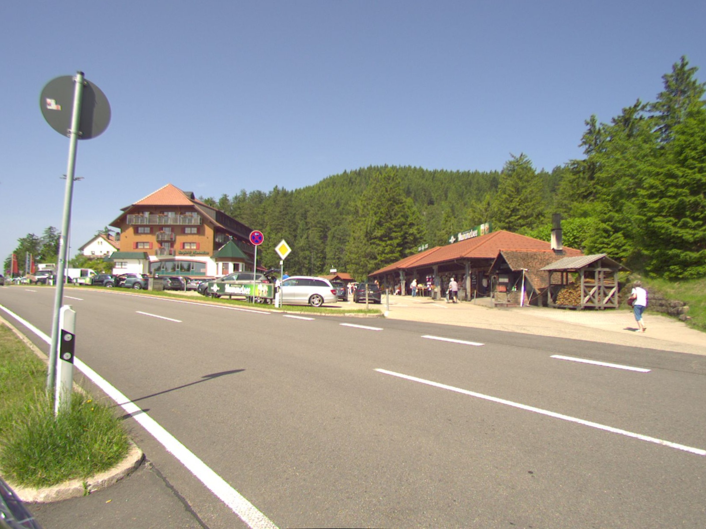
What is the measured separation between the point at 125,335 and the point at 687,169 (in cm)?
2418

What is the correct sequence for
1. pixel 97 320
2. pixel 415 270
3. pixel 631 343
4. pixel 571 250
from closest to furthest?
1. pixel 631 343
2. pixel 97 320
3. pixel 571 250
4. pixel 415 270

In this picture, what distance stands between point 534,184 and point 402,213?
21.1m

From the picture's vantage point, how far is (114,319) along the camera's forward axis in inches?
541

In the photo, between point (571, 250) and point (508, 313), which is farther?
point (571, 250)

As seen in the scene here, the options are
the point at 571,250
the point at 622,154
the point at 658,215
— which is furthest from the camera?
the point at 571,250

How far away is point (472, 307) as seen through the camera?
28121mm

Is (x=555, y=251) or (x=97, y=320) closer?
(x=97, y=320)

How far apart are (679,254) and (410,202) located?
59314 mm

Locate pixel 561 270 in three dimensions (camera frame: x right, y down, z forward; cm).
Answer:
(1126, 30, 2411)

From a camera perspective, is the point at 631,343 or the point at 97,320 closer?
the point at 631,343

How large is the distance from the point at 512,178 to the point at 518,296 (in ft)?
151

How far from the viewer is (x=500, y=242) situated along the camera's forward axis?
3578cm

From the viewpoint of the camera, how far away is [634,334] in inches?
576

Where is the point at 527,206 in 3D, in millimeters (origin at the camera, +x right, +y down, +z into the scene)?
(27315, -8904, 69581)

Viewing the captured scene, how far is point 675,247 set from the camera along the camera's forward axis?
2161 cm

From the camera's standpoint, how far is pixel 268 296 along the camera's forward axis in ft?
59.8

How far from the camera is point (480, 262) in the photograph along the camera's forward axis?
32.8 m

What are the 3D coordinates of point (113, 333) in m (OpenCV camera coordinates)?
(-5.83, 1.62, 10.54)

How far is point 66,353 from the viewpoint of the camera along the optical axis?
799 centimetres

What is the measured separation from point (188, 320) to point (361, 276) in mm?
59748

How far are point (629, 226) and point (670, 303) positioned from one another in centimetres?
725

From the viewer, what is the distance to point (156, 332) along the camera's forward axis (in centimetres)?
1062
